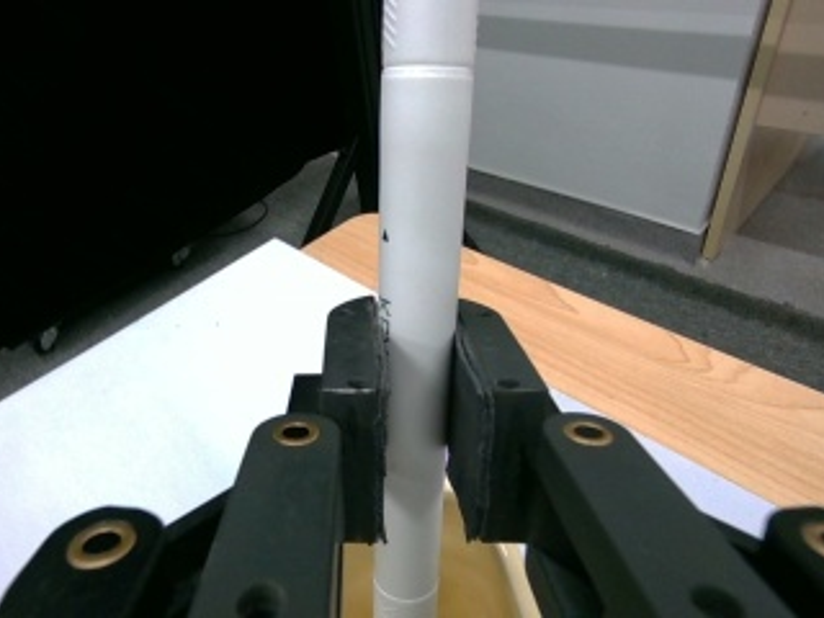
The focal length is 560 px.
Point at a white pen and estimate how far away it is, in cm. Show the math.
Location: (423, 258)
Edge pixels: (379, 306), (456, 310)
Span in the image = √((456 - 379)² + (310 - 306)²) = 77 px
True span ≈ 1.2 cm
Distance = focal length × true span / span in the image = 560 × 1.2 / 77 = 8.7 cm
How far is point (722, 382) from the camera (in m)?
0.303
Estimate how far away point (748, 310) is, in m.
1.154
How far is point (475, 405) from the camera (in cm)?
7.8
